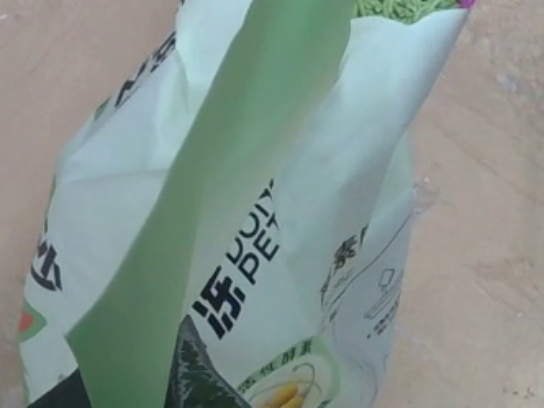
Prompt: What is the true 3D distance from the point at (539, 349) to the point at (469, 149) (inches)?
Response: 5.1 inches

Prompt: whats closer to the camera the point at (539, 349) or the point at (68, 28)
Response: The point at (539, 349)

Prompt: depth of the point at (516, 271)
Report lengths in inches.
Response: 16.6 inches

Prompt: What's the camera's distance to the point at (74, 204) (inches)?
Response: 6.8 inches

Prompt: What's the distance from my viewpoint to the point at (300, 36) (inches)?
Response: 4.7 inches

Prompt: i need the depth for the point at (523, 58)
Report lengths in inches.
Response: 19.3 inches

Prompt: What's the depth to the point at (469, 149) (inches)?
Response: 17.9 inches

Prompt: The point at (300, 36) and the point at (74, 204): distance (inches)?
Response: 3.2 inches

